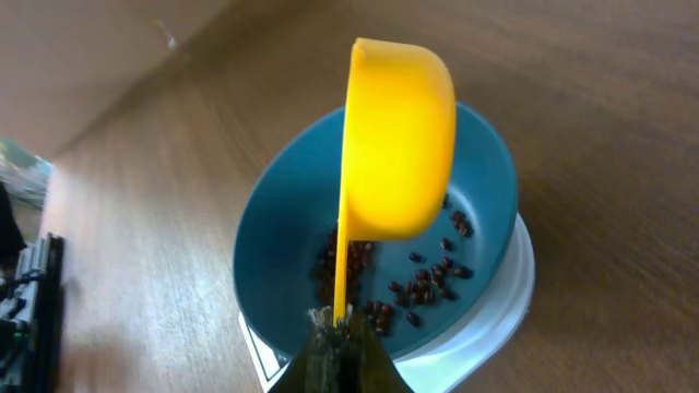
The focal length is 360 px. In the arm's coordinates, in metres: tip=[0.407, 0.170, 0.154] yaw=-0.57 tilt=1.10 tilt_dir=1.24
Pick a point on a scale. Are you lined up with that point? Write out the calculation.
Scale: pixel (435, 367)
Spot straight below the gripper: (410, 365)
Error right in the picture: about -0.008 m (as if seen from straight overhead; perspective puts the point's pixel right of the landing spot)
Error up in the picture: about 0.012 m
Picture right, in the arm's axes = (cos(yaw), sin(yaw)) = (cos(-0.57), sin(-0.57)) = (0.842, -0.540)
Picture up, in the arm's axes = (-sin(yaw), cos(yaw)) = (0.540, 0.842)
Move = error right * picture right + error up * picture up = -0.008 * (0.842, -0.540) + 0.012 * (0.540, 0.842) = (0.000, 0.014) m
Goal = tip + move = (0.407, 0.170) + (0.000, 0.014) = (0.407, 0.184) m
Length of the move = sqrt(0.000^2 + 0.014^2) = 0.014 m
Lined up (within 0.02 m)? 0.014 < 0.02, so yes
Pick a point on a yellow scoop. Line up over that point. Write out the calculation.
Yellow scoop: pixel (401, 105)
Spot straight below the gripper: (410, 365)
Error right in the picture: about 0.028 m (as if seen from straight overhead; perspective puts the point's pixel left of the landing spot)
Error up in the picture: about 0.050 m
Picture right, in the arm's axes = (cos(yaw), sin(yaw)) = (cos(-0.57), sin(-0.57)) = (0.842, -0.540)
Picture up, in the arm's axes = (-sin(yaw), cos(yaw)) = (0.540, 0.842)
Move = error right * picture right + error up * picture up = 0.028 * (0.842, -0.540) + 0.050 * (0.540, 0.842) = (0.051, 0.027) m
Goal = tip + move = (0.407, 0.170) + (0.051, 0.027) = (0.458, 0.197) m
Length of the move = sqrt(0.051^2 + 0.027^2) = 0.058 m
Lined up to begin with (within 0.02 m)? 0.058 >= 0.02, so no
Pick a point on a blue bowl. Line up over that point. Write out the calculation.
Blue bowl: pixel (289, 216)
Spot straight below the gripper: (410, 365)
Error right in the picture: about -0.091 m
Error up in the picture: about 0.112 m
Picture right, in the arm's axes = (cos(yaw), sin(yaw)) = (cos(-0.57), sin(-0.57)) = (0.842, -0.540)
Picture up, in the arm's axes = (-sin(yaw), cos(yaw)) = (0.540, 0.842)
Move = error right * picture right + error up * picture up = -0.091 * (0.842, -0.540) + 0.112 * (0.540, 0.842) = (-0.016, 0.143) m
Goal = tip + move = (0.407, 0.170) + (-0.016, 0.143) = (0.391, 0.313) m
Length of the move = sqrt((-0.016)^2 + 0.143^2) = 0.144 m
Lined up to begin with (within 0.02 m)? 0.144 >= 0.02, so no
